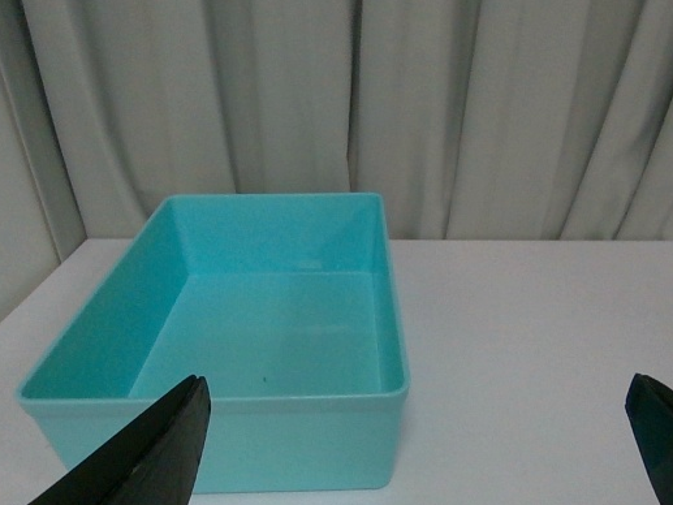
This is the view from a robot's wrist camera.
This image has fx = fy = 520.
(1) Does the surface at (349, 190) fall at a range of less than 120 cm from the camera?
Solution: Yes
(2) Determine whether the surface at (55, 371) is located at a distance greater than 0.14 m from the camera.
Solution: Yes
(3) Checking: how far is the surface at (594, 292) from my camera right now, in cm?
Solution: Estimated at 59.2 cm.
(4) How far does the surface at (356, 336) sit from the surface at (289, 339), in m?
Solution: Looks like 0.065 m.
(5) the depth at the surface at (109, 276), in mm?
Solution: Close to 436 mm.
